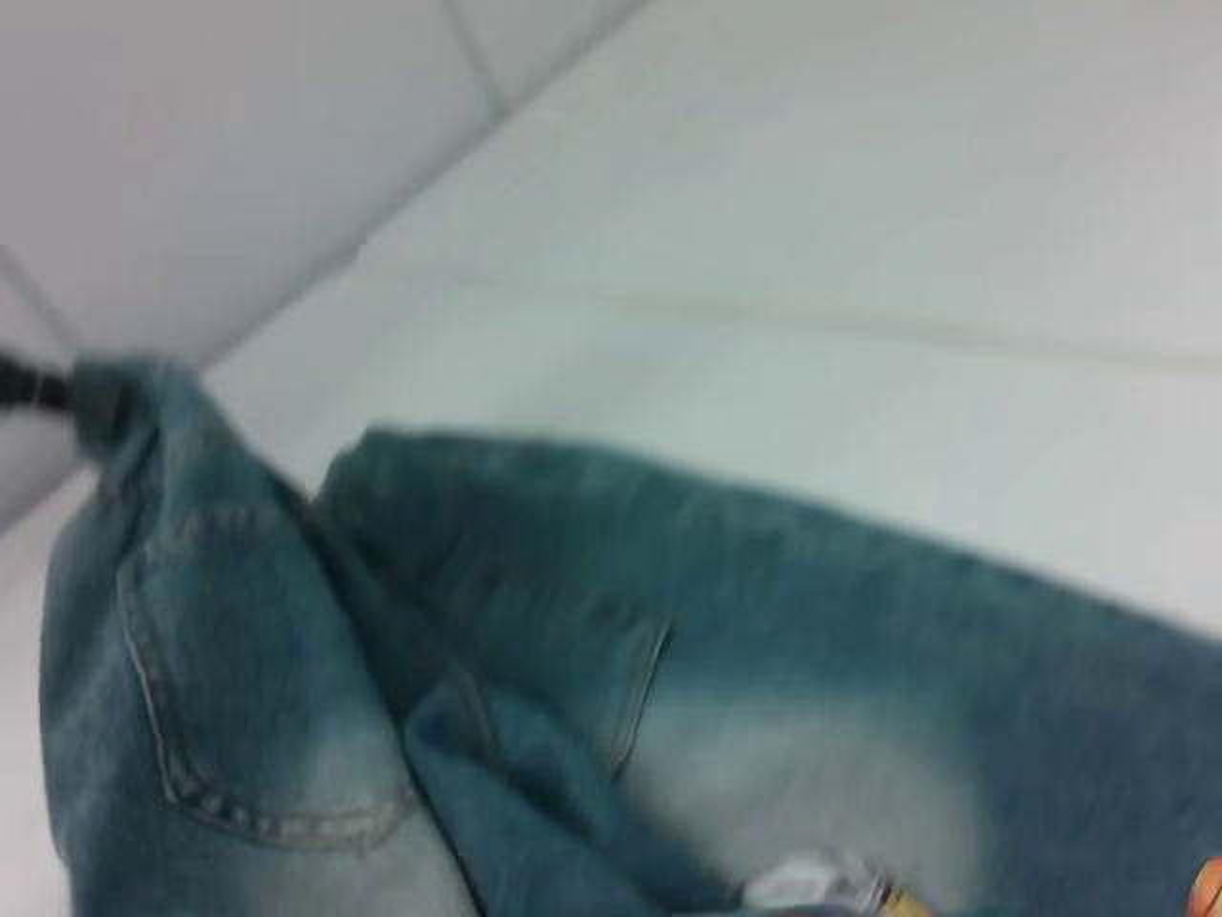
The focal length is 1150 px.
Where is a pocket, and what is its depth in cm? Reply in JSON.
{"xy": [575, 648], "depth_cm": 43.3}
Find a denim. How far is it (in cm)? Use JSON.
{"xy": [503, 679], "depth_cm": 43.6}
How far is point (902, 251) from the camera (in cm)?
56.6
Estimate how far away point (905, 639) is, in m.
0.375
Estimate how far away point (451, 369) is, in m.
0.695
